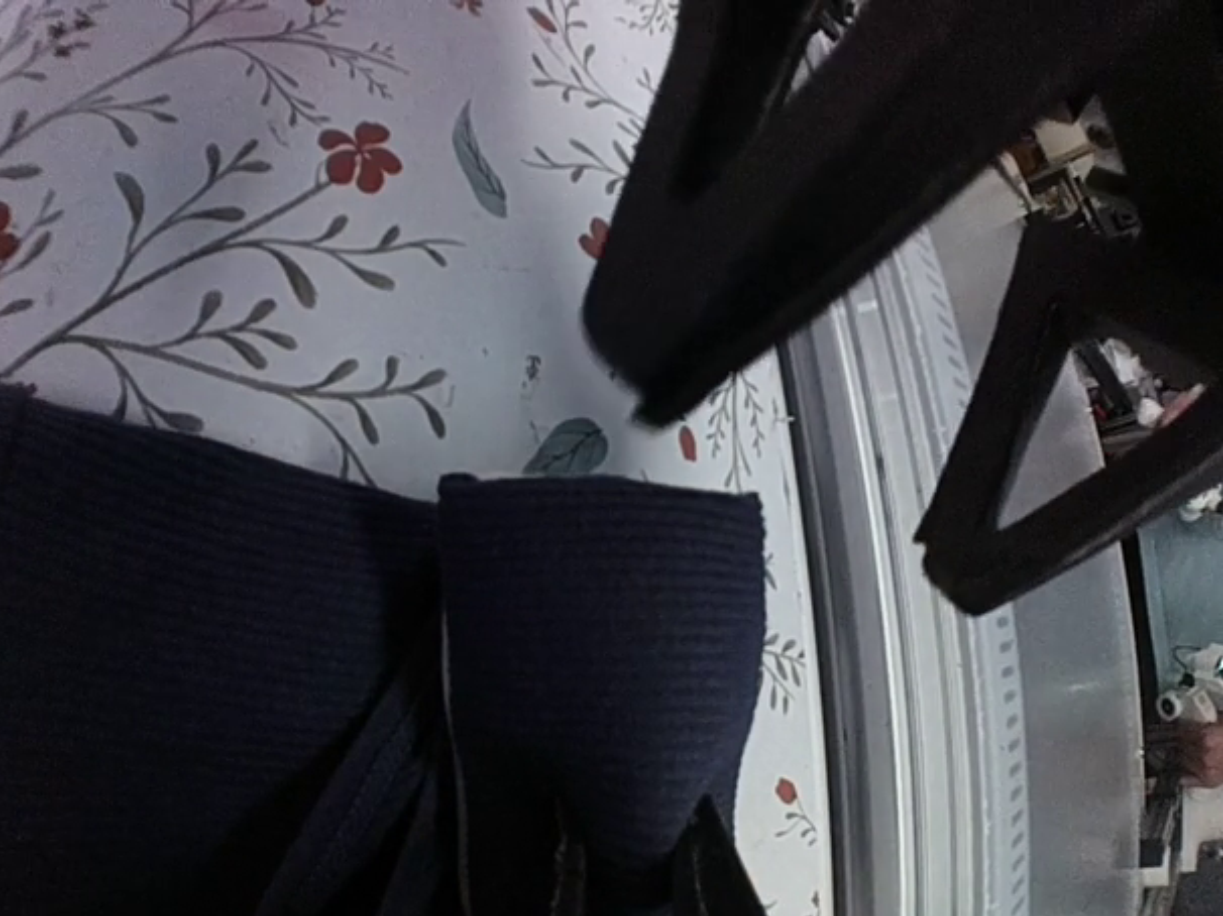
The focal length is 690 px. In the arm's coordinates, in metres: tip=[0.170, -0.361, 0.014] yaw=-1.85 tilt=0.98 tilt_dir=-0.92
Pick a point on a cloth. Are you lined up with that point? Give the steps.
Cloth: at (218, 761)
Where the gripper would land if lowered straight down: (626, 822)
Offset right in the picture ≈ -0.055 m
Offset up in the picture ≈ 0.008 m
Picture right, in the arm's axes = (cos(yaw), sin(yaw)) = (cos(-1.85), sin(-1.85)) = (-0.276, -0.961)
Picture up, in the arm's axes = (-sin(yaw), cos(yaw)) = (0.961, -0.276)
Move = offset right × picture right + offset up × picture up = -0.055 × (-0.276, -0.961) + 0.008 × (0.961, -0.276) = (0.023, 0.051) m
Goal = tip + move = (0.170, -0.361) + (0.023, 0.051) = (0.193, -0.310) m
Length of the move = √(0.023² + 0.051²) = 0.056 m
Lined up (within 0.02 m)? 0.056 ≥ 0.02, so no
